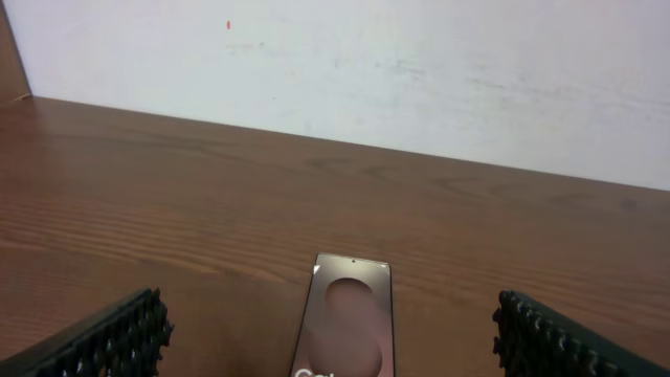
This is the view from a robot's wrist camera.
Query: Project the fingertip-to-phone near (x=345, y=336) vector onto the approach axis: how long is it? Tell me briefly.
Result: Around 0.123 m to go.
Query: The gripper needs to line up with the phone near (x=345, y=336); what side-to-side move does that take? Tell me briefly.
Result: Probably 0.007 m to the right.
